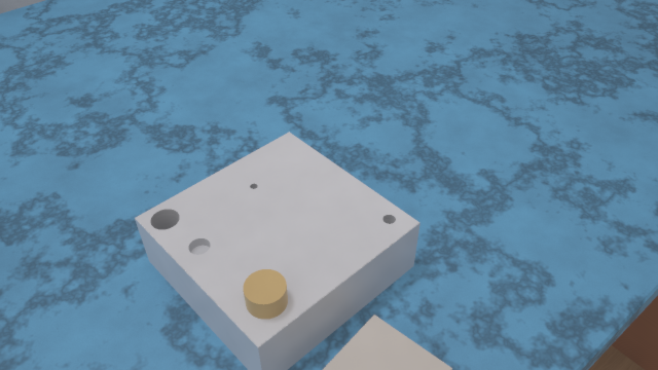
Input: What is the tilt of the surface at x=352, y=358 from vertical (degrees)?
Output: 90 deg
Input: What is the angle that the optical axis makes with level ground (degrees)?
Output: 43 deg
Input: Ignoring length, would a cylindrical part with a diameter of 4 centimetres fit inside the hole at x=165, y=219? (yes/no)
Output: no
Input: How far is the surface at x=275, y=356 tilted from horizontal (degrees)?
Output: 90 deg
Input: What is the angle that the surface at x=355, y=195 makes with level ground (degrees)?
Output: 0 deg
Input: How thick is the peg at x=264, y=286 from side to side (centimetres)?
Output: 3 centimetres
